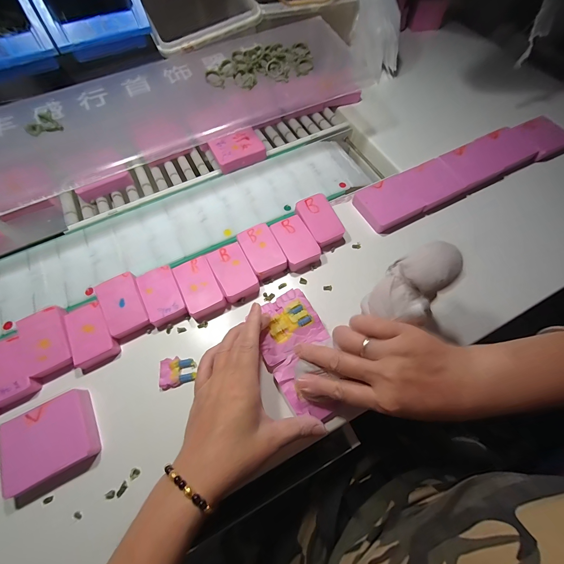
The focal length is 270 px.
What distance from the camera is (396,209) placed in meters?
0.39

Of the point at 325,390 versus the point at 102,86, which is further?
the point at 102,86

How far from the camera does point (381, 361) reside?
224 millimetres

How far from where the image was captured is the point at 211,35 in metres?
0.41

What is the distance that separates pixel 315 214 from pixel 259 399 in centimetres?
24.4

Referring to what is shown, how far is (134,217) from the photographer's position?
15.61 inches

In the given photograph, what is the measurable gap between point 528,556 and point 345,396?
0.437 feet

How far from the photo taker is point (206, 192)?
412mm

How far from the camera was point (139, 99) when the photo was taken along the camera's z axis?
1.238 feet

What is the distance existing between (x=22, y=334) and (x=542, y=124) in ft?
2.73

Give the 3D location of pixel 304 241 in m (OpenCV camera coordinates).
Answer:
(0.029, -0.053, 0.360)

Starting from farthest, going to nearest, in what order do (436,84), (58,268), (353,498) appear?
(436,84), (58,268), (353,498)

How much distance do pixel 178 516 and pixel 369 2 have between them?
0.73 meters

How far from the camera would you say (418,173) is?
16.25 inches

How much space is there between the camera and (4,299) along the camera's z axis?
0.34 metres

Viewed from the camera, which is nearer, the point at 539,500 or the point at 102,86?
the point at 539,500

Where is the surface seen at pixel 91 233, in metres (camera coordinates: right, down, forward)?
(-0.271, -0.069, 0.389)

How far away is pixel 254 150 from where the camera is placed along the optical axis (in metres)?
0.43

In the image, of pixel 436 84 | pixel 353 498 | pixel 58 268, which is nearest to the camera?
pixel 353 498

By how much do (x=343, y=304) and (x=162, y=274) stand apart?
0.23m

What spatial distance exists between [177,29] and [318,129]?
0.37 meters

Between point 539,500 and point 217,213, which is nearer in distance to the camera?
point 539,500

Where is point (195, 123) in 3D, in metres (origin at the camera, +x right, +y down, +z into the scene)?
(-0.146, -0.268, 0.463)
